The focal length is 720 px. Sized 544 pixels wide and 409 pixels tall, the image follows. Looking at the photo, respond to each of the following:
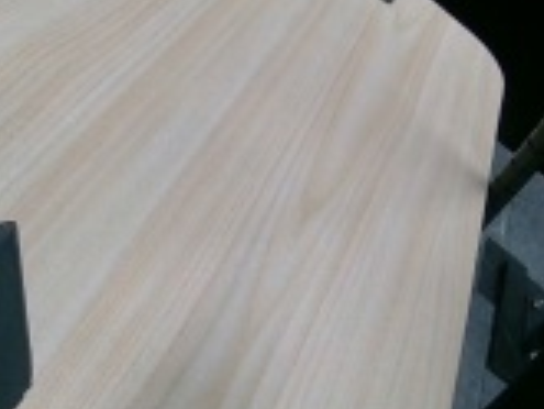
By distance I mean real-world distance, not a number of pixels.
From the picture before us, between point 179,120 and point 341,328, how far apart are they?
7.9cm

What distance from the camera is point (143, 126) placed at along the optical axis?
20.8 cm

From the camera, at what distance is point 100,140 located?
19.7cm

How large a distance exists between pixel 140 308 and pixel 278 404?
4.2 cm

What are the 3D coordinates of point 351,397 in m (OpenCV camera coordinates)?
(0.021, 0.052, 0.194)

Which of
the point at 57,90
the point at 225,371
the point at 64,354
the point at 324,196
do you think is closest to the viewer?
the point at 64,354

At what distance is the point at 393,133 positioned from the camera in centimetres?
28.0

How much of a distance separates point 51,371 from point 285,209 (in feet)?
0.303

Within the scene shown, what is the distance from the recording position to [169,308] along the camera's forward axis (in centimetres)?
17.9

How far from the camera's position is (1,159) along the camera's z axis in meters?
0.176

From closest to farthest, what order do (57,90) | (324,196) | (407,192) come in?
1. (57,90)
2. (324,196)
3. (407,192)

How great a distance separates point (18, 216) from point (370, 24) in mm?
202

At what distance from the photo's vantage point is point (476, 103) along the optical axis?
1.094ft

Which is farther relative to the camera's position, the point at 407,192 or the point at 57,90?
the point at 407,192

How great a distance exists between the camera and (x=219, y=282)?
192 millimetres

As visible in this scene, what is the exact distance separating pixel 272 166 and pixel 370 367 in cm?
7.0

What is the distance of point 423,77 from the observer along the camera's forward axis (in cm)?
32.0

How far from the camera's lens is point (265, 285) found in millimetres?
200

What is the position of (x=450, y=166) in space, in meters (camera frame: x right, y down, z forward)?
(0.072, -0.015, 0.290)

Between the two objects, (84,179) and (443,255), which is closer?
(84,179)

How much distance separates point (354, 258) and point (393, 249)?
0.78 inches

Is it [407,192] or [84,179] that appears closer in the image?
[84,179]

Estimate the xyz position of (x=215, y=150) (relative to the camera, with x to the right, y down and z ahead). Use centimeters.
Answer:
(-1.7, -1.7, 22.0)
